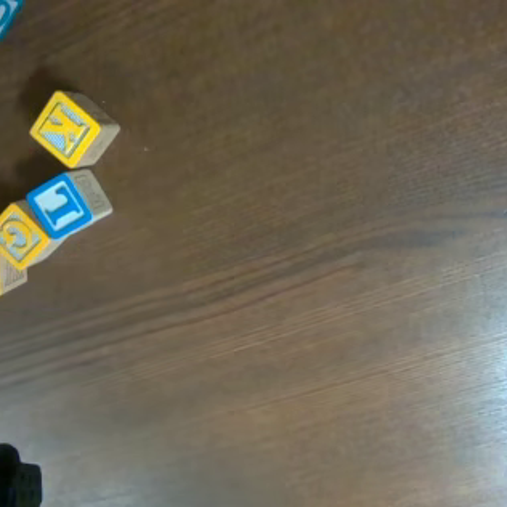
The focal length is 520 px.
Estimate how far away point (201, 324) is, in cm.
34.9
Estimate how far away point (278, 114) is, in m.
0.306
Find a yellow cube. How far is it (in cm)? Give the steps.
Position in the image: (16, 235)
Opposite edges: (2, 216), (43, 258)
Apparent span = sqrt((43 - 2)**2 + (258 - 216)**2) = 59 px
Real span ~ 3.3 cm
Depth = focal length * real span / apparent span = 520 * 3.3 / 59 = 29.1 cm
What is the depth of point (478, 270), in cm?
32.3
